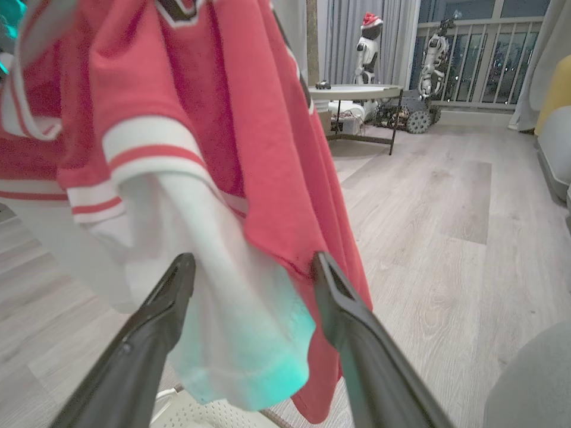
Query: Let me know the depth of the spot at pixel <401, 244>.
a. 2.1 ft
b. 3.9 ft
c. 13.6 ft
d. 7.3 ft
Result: b. 3.9 ft
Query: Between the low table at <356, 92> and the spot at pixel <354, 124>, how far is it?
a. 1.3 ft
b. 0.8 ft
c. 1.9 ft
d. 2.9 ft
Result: d. 2.9 ft
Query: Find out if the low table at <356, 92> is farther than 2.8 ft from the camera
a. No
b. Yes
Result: b. Yes
